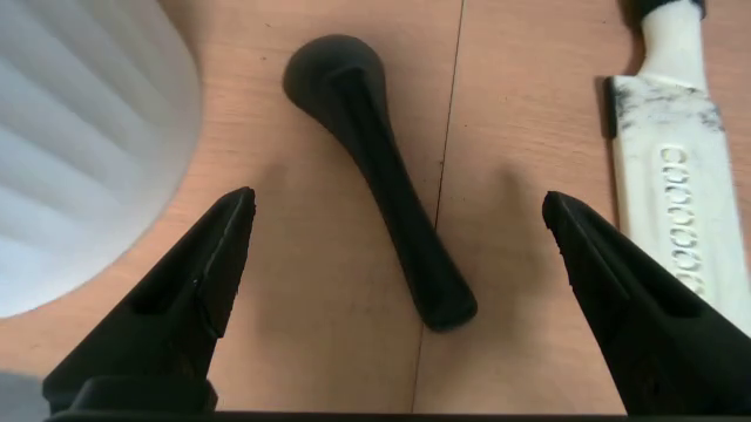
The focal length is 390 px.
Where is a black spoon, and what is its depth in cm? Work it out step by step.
Pixel: (376, 175)
Endpoints: (312, 41), (475, 314)
Apparent size = √((475 - 312)² + (314 - 41)²) = 318 px
Real size ≈ 13.5 cm
Distance = focal length · real size / apparent size = 390 · 13.5 / 318 = 16.6 cm
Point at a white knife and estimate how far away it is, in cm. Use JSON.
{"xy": [669, 164], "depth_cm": 16.2}
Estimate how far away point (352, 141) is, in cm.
15.8
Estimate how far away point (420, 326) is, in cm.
15.3
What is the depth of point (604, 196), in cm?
16.8
